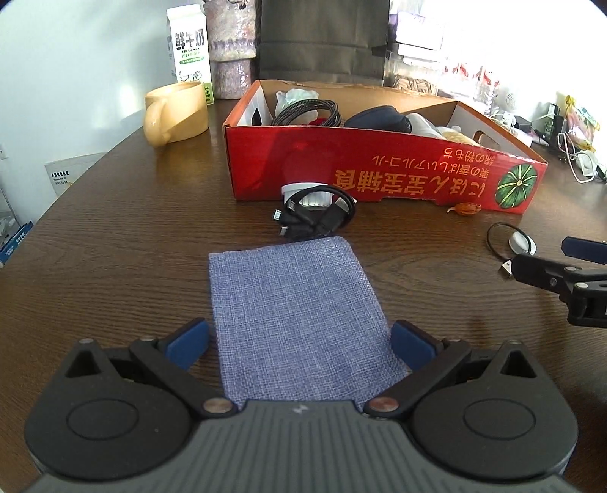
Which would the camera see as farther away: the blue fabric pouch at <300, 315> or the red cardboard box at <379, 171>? I think the red cardboard box.
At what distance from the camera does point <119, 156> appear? 34.4 centimetres.
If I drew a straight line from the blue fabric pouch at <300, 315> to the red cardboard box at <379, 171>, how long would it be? Roughly 14.0 centimetres in a straight line.
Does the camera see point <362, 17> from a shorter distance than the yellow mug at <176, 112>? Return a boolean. False
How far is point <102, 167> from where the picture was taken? It's 32.3 centimetres away.
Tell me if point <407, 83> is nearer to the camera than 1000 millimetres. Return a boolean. True
